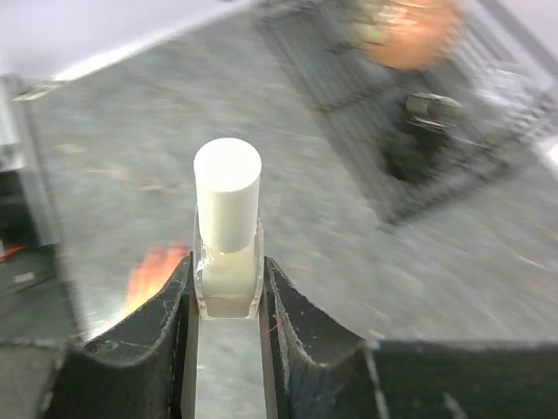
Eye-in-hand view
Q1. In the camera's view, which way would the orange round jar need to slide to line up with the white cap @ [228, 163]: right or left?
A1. Left.

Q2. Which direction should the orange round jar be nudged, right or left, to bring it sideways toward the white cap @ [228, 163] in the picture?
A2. Left.

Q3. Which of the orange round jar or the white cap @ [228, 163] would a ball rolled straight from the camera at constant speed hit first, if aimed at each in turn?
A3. The white cap.

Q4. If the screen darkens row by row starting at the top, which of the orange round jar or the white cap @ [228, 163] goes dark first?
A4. The orange round jar.

